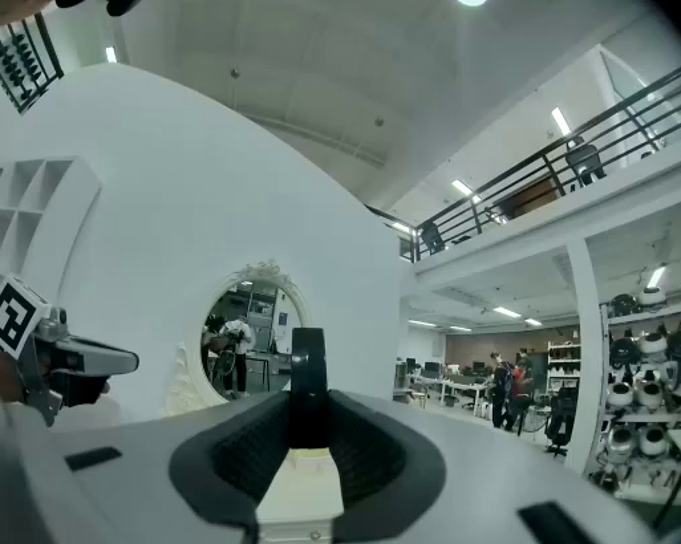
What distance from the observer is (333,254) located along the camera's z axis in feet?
3.07

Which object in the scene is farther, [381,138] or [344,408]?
[381,138]

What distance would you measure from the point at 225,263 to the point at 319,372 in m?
0.71

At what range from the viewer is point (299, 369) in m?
0.10

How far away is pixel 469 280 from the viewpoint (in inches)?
104.53

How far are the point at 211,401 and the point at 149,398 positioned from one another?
22.2 centimetres

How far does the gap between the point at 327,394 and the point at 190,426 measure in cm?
6.9

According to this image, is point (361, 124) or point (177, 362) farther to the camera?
point (361, 124)

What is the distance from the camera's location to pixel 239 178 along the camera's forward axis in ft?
2.64

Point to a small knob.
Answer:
[315,535]

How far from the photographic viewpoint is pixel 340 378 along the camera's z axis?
778 mm

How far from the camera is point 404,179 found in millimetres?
3649

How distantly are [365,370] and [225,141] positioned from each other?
4.301 ft

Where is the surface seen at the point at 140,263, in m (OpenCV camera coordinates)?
(-0.691, -0.052, 0.500)

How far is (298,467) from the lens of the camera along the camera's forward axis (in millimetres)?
546

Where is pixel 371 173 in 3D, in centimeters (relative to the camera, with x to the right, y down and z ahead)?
(64.7, -201.3, 395.7)

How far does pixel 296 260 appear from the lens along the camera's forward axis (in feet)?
2.71

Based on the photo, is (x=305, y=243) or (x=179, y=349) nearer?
(x=179, y=349)
